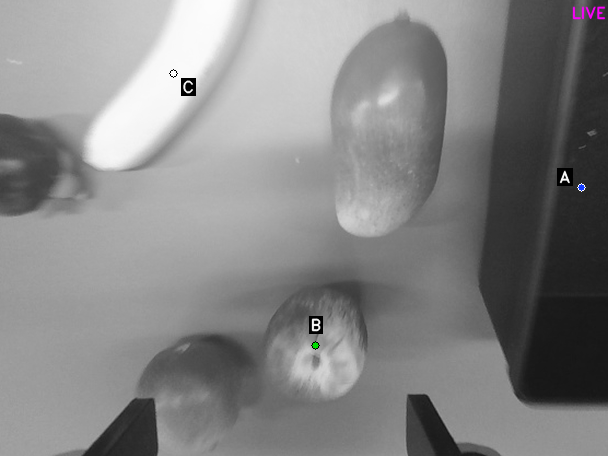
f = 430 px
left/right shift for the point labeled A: right: 185 mm
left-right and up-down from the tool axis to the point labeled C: left: 66 mm and up: 150 mm
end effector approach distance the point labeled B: 96 mm
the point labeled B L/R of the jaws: right
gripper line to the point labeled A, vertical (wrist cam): up: 90 mm
